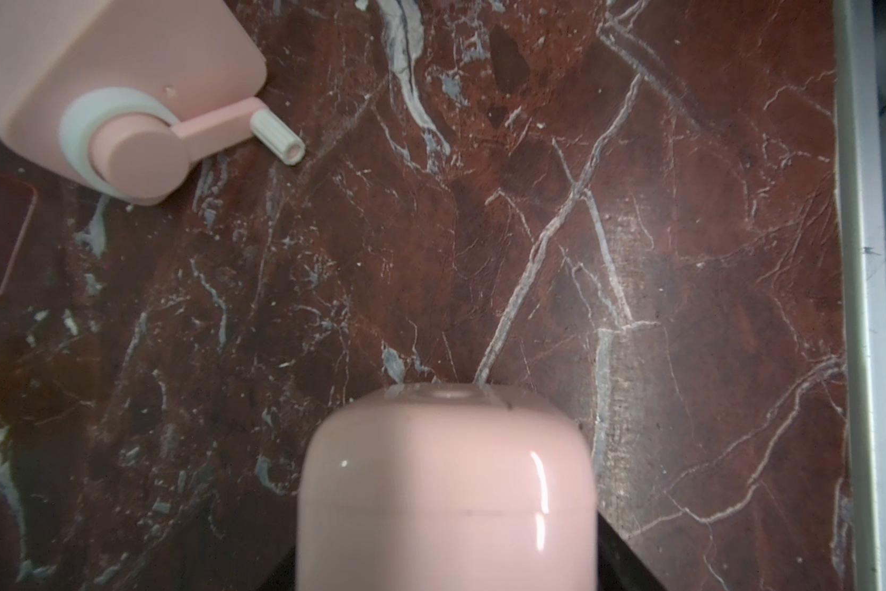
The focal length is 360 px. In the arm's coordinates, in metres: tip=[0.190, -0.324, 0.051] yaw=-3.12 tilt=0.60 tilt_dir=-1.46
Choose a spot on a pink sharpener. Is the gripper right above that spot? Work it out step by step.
Pink sharpener: pixel (445, 523)
Going straight down, the gripper lands at: (458, 517)
Error right in the picture ≈ 0.000 m
Error up in the picture ≈ 0.014 m
Picture right, in the arm's axes = (cos(yaw), sin(yaw)) = (cos(-3.12), sin(-3.12)) = (-1.000, -0.022)
Picture up, in the arm's axes = (-sin(yaw), cos(yaw)) = (0.022, -1.000)
Move = error right × picture right + error up × picture up = 0.000 × (-1.000, -0.022) + 0.014 × (0.022, -1.000) = (0.000, -0.014) m
New position = tip + move = (0.190, -0.324) + (0.000, -0.014) = (0.190, -0.338) m
Distance to move = √(0.000² + (-0.014)²) = 0.014 m
Lined up (within 0.02 m)? 0.014 < 0.02, so yes
